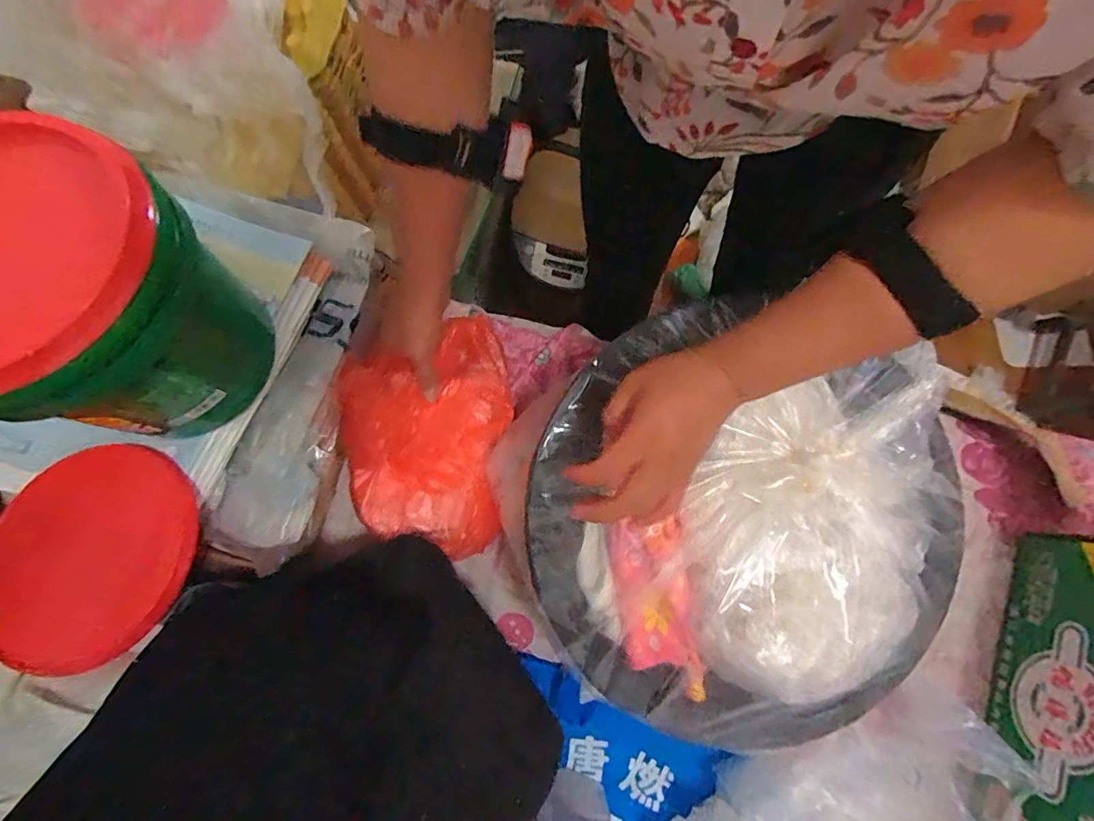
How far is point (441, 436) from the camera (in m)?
0.49
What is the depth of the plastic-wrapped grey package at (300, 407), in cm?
49.5
